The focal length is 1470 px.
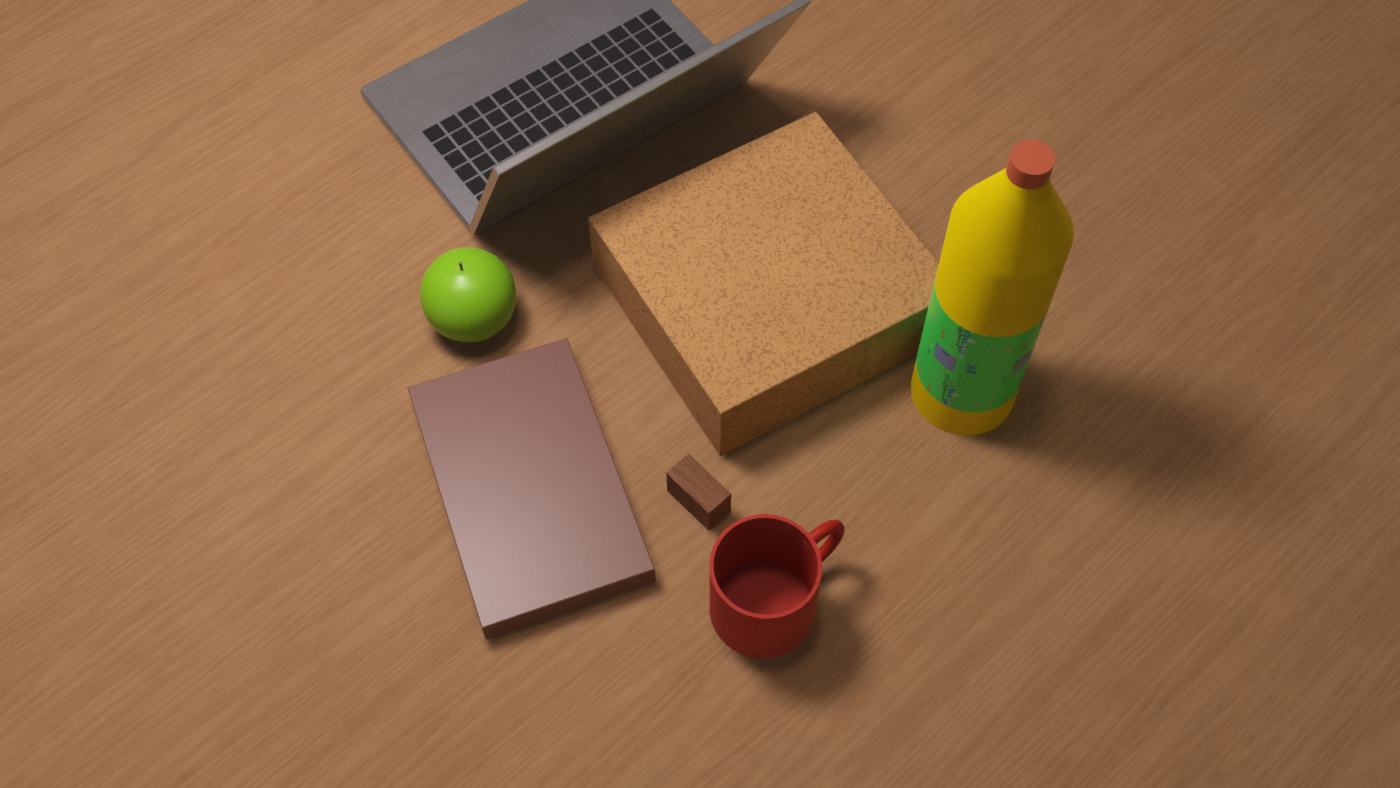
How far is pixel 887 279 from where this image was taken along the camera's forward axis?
3.977ft

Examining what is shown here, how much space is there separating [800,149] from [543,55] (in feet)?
0.981

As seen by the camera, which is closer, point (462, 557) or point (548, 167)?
point (462, 557)

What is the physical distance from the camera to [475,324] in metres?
1.223

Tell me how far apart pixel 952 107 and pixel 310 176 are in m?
0.608

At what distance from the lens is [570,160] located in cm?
125.6

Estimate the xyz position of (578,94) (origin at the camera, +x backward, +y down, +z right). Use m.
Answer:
(-1.393, -0.285, -0.115)

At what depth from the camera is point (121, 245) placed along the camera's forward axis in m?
1.325

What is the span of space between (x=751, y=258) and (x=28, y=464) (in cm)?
62.4

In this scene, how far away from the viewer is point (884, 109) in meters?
1.399

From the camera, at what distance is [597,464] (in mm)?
1183

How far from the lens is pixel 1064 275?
130.3 cm

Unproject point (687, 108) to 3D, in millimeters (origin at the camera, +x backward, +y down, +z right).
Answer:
(-1358, -264, -12)

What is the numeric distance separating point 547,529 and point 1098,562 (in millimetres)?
438

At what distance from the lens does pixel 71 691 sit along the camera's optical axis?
111.8cm

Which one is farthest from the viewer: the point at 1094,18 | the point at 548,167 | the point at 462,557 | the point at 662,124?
the point at 1094,18

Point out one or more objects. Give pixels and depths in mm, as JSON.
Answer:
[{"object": "box", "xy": [529, 488], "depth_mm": 1173}]

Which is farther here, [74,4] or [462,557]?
[74,4]
